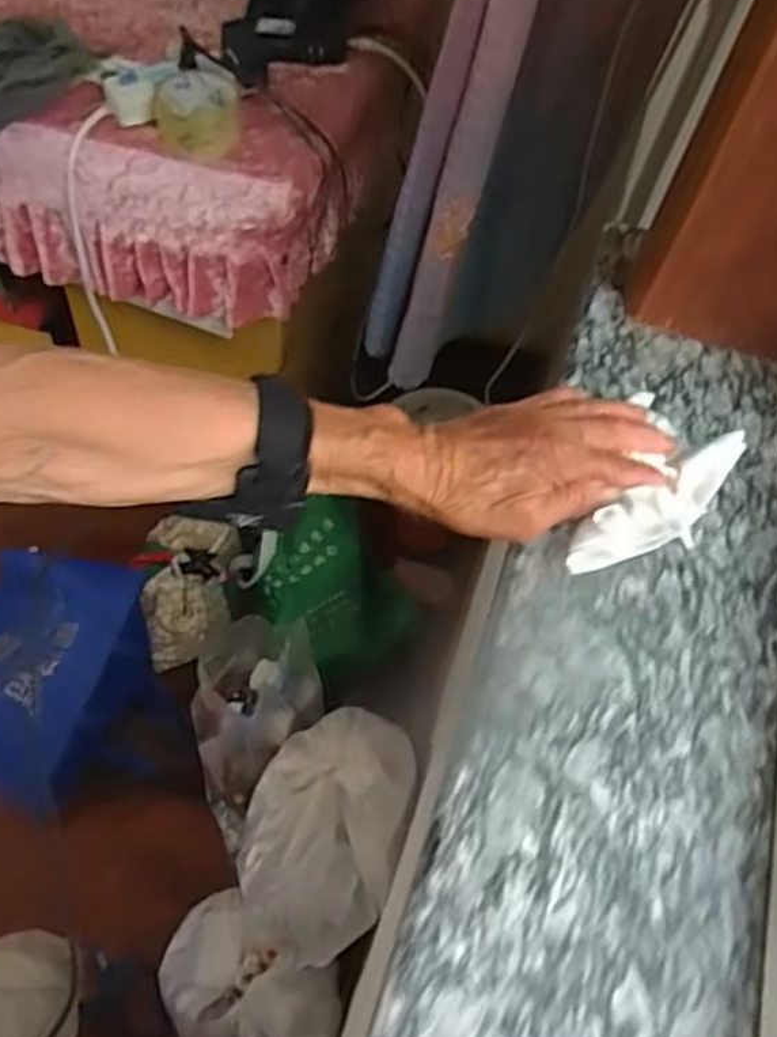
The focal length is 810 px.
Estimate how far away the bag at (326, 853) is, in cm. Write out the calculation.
Edge pixels: (359, 707), (290, 957)
Actual span ≈ 32.4 cm
Span in pixels = √((359 − 290)² + (957 − 707)²) = 259 px
Depth = focal length × actual span / span in pixels = 810 × 32.4 / 259 = 101.3 cm
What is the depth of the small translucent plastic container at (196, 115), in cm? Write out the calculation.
Edge pixels: (197, 69), (196, 161)
Actual span ≈ 9.4 cm
Span in pixels = √((197 − 196)² + (161 − 69)²) = 92 px
Depth = focal length × actual span / span in pixels = 810 × 9.4 / 92 = 82.8 cm
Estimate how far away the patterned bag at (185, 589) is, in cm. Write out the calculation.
Edge pixels: (175, 514), (162, 673)
Actual span ≈ 26.1 cm
Span in pixels = √((175 − 162)² + (673 − 514)²) = 160 px
Depth = focal length × actual span / span in pixels = 810 × 26.1 / 160 = 132.1 cm
